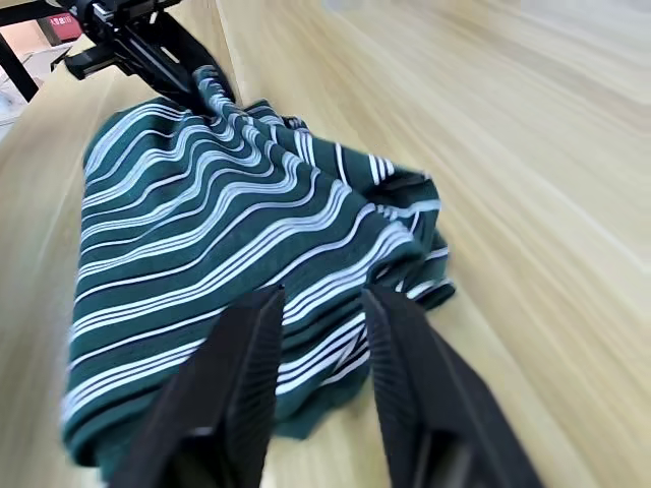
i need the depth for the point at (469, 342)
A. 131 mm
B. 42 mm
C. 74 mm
A
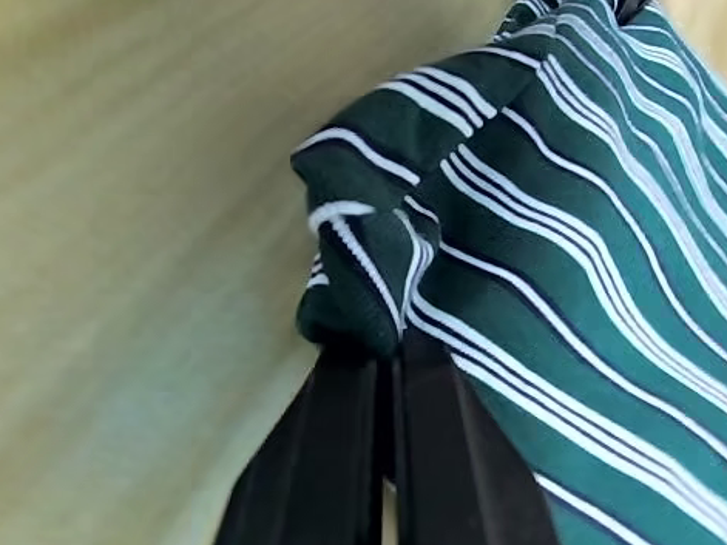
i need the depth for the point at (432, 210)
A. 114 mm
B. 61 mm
A
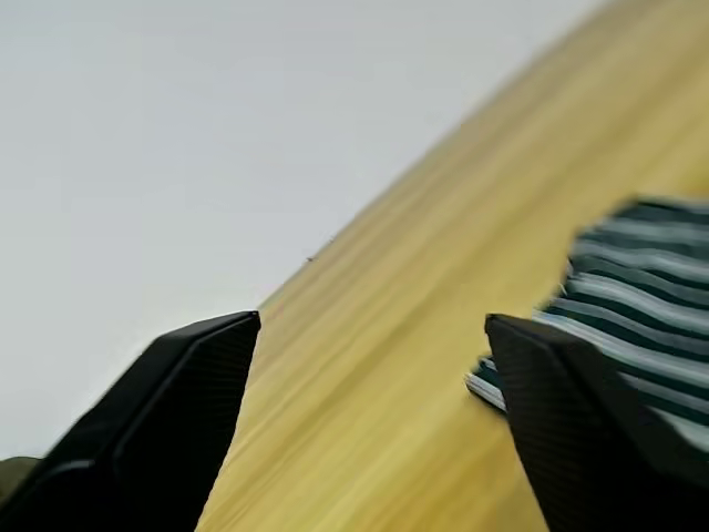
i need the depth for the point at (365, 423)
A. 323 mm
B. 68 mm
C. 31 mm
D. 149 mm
A
